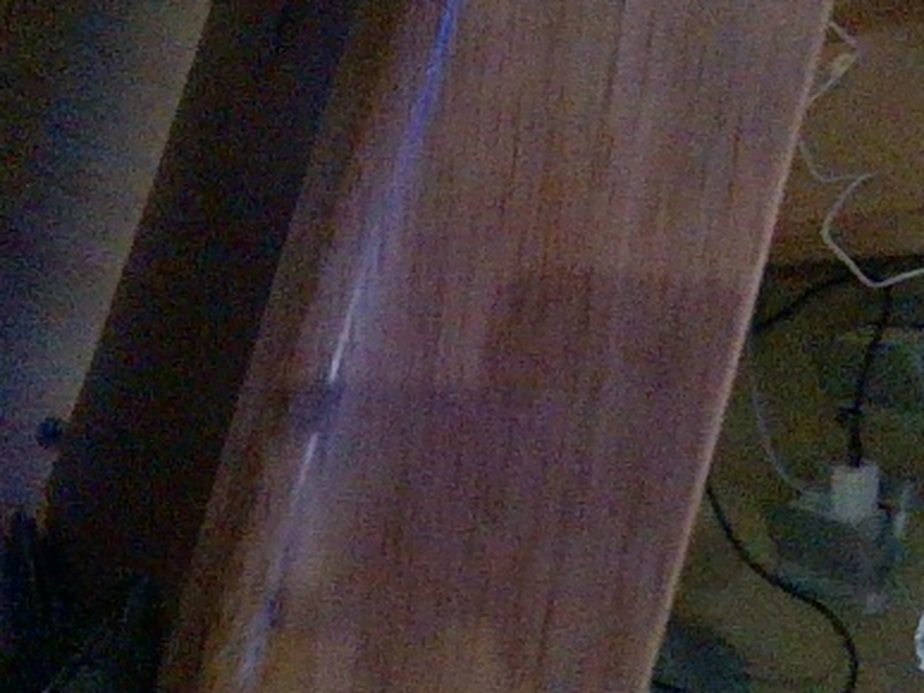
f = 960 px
<question>How far sideways must you move the gripper to be aligned with the wooden rolling board at [469, 452]?</question>
<answer>8 mm left</answer>
<question>For alignment with the wooden rolling board at [469, 452], how much vertical motion in the tool frame does the gripper need?</question>
<answer>23 mm up</answer>
